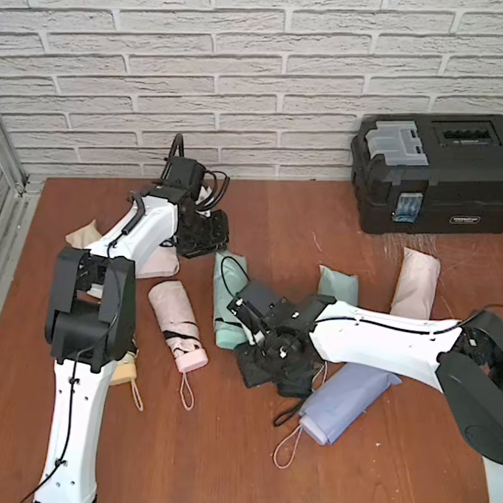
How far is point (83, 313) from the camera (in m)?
0.64
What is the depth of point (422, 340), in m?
0.55
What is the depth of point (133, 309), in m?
0.65
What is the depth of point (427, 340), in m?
0.55
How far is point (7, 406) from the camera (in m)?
0.90
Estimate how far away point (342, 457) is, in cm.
85.3
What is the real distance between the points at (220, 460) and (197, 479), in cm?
4.5
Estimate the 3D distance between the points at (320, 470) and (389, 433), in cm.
13.2
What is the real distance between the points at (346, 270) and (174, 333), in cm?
36.9
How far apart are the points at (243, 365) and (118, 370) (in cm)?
23.6
